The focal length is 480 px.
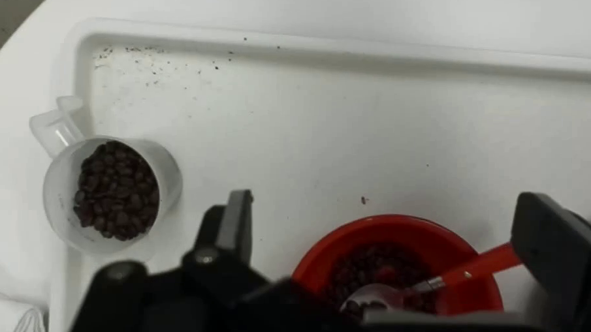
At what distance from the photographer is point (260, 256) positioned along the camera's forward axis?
16.49 inches

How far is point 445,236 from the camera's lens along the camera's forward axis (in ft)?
1.177

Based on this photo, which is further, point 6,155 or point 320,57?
point 6,155

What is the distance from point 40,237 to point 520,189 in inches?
16.62

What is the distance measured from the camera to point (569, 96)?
1.304 feet

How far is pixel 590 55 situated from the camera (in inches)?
15.53

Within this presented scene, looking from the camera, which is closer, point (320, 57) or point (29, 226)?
point (320, 57)

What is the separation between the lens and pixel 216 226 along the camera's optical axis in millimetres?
139

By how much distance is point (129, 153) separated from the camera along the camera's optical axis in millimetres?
361

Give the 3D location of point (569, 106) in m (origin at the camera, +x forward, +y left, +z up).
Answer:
(0.398, -0.227, 0.049)

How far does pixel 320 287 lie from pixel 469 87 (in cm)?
20.7

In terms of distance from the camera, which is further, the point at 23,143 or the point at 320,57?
the point at 23,143

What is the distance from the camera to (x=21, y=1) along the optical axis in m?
1.204

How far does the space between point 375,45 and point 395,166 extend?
10.3 centimetres

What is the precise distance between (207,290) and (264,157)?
305mm

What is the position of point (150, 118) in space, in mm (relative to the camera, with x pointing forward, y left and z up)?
(408, 124, 41)

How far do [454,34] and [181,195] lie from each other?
268 mm

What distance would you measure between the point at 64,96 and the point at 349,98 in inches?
9.11

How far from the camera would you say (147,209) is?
35.5 centimetres

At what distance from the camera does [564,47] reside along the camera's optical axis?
39.4 centimetres

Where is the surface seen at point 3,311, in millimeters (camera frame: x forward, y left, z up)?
(400, 244, -122)
